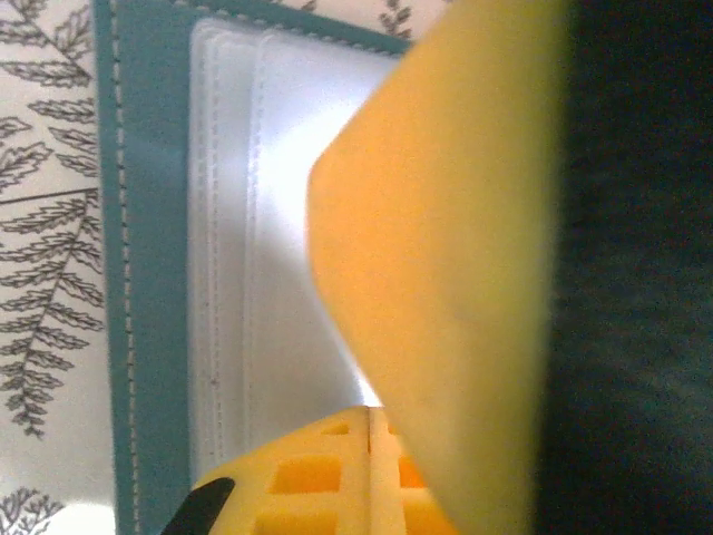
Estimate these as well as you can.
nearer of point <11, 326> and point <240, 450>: Point <11, 326>.
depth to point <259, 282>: 8.5cm.
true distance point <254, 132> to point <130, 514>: 8.1cm.
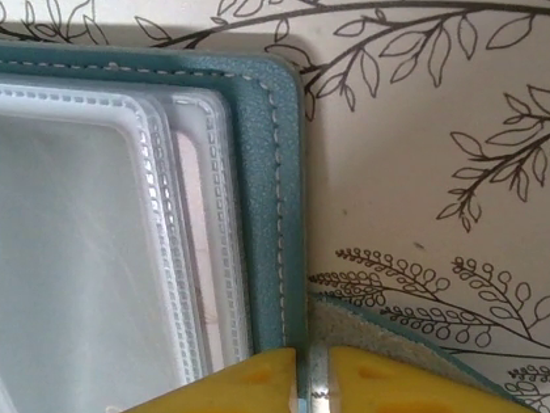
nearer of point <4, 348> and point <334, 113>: Point <334, 113>.
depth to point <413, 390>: 7.3cm.
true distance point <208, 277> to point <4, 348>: 6.7cm.
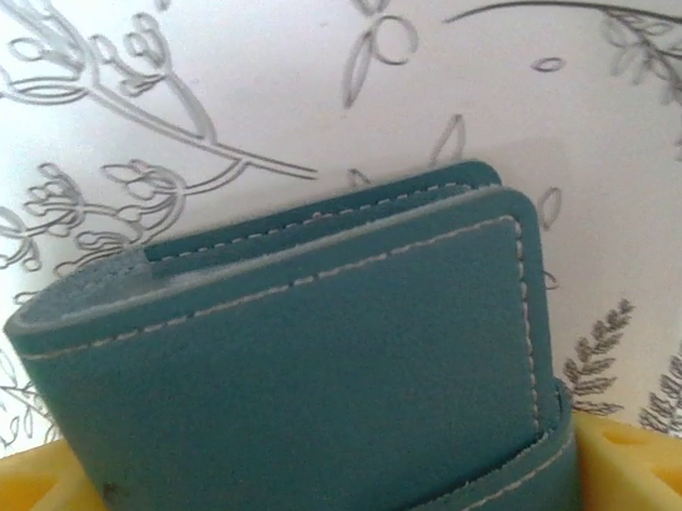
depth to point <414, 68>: 7.4cm.
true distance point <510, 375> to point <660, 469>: 2.6cm.
